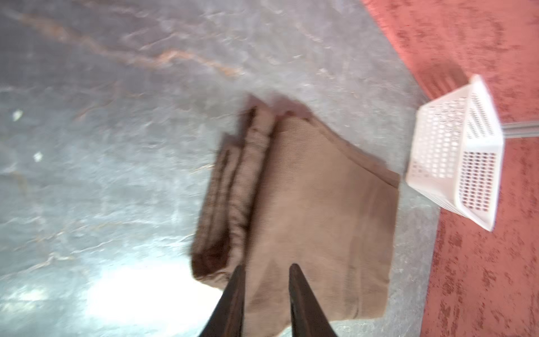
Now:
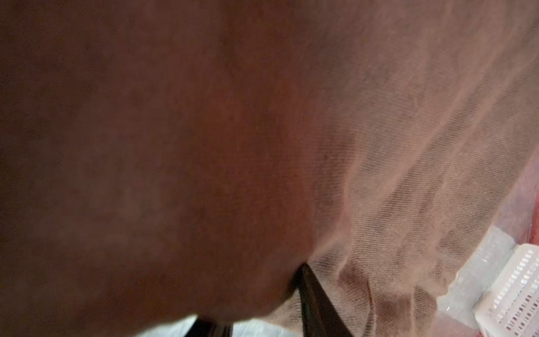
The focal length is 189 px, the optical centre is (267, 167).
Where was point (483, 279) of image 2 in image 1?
[393, 146]
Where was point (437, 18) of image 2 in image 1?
out of view
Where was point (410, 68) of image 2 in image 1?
out of view
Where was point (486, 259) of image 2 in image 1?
[379, 126]
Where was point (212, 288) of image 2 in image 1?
moved
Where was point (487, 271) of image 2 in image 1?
[393, 139]
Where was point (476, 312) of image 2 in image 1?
[407, 180]
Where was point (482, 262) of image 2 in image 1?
[374, 128]
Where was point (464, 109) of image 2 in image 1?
out of view
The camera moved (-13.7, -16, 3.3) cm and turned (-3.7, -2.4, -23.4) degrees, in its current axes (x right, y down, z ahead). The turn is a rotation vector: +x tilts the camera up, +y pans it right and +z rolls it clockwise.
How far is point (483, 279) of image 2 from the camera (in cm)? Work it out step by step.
Match in image 1: (393, 146)
Lens distortion: small, but non-square pixels can throw off triangulation
Depth ≈ 38.1 cm
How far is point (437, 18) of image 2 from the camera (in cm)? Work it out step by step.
Match in image 1: out of view, so can't triangulate
Depth ≈ 7.7 cm
